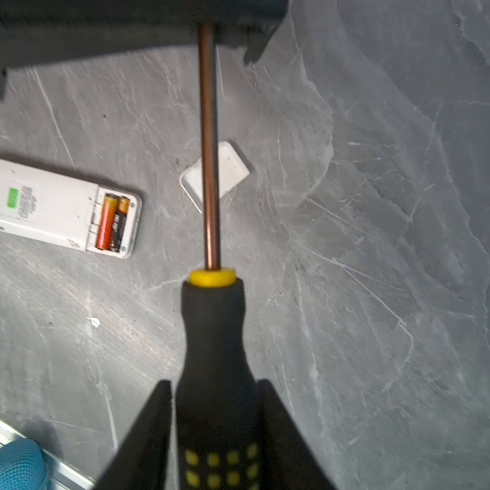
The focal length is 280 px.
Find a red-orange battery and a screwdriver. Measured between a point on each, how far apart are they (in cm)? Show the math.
Red-orange battery: at (112, 199), depth ≈ 23.4 cm
Screwdriver: at (234, 456), depth ≈ 7.1 cm
Offset in the image plane ≈ 12.4 cm
Depth offset = 23.4 - 7.1 = 16.3 cm
Straight-line distance = sqrt(offset in the image plane^2 + depth offset^2) = sqrt(12.4^2 + 16.3^2) = 20.5 cm
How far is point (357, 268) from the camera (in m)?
0.267
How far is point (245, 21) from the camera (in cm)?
7.8
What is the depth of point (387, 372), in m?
0.276
